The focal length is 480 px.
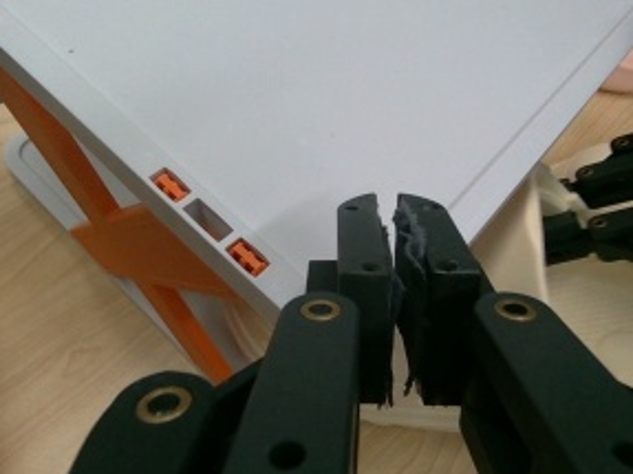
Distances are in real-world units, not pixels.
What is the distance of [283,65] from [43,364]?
20.8cm

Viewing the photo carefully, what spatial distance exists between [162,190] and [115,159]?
0.050ft

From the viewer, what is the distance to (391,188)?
4.96 inches

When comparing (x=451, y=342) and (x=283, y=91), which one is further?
(x=283, y=91)

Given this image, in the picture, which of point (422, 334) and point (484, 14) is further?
point (484, 14)

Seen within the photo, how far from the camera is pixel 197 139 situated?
12.6cm

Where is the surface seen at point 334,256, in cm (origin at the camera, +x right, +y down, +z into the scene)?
(0.4, 0.4, 10.5)

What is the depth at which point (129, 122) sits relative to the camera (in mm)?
124

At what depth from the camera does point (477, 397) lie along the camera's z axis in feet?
0.251

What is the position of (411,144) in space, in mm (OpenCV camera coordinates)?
(27, -26, 135)

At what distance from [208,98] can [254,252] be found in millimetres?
50

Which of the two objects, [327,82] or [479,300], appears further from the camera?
[327,82]

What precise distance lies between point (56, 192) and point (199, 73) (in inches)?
7.85

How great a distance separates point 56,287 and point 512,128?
0.830 feet

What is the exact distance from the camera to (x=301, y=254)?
0.370ft

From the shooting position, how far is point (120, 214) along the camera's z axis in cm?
16.8

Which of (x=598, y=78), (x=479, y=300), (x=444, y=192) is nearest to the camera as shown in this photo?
(x=479, y=300)

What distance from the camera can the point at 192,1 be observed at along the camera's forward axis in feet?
0.501

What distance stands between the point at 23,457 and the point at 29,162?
17.2 centimetres

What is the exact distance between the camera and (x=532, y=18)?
0.173 metres

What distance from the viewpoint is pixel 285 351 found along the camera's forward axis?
0.065 m

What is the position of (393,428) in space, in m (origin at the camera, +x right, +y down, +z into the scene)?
(0.042, 0.104, 0.259)

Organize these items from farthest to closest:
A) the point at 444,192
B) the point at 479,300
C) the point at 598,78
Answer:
the point at 598,78 → the point at 444,192 → the point at 479,300
